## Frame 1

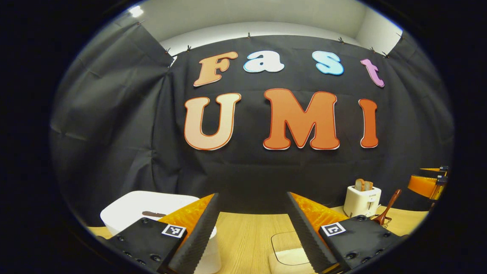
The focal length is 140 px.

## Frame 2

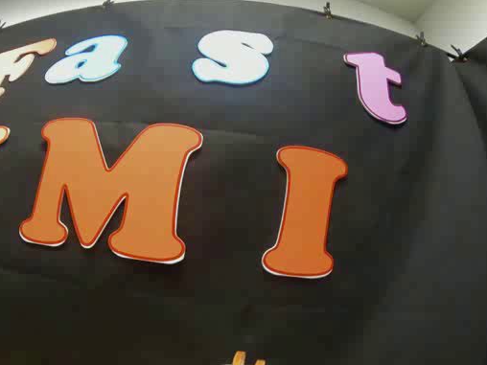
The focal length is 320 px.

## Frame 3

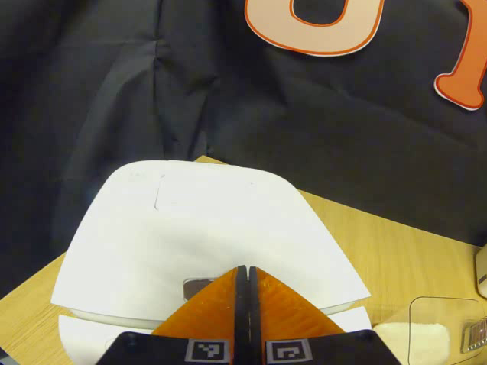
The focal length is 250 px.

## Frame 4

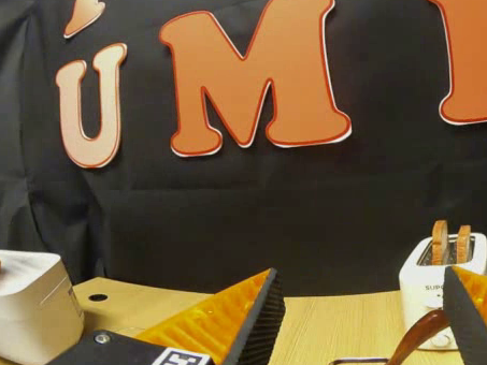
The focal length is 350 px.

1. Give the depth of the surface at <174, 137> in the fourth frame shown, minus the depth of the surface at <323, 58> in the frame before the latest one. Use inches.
11.4
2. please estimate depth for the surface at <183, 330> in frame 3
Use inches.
3.2
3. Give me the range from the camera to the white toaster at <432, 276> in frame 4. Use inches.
14.9
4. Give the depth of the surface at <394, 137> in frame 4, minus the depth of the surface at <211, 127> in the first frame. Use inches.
-5.4
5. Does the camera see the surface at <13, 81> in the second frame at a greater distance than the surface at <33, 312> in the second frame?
Yes
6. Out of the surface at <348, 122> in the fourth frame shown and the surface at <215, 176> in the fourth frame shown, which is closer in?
surface at <348, 122> in the fourth frame shown
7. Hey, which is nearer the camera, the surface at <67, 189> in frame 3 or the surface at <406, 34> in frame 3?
surface at <406, 34> in frame 3
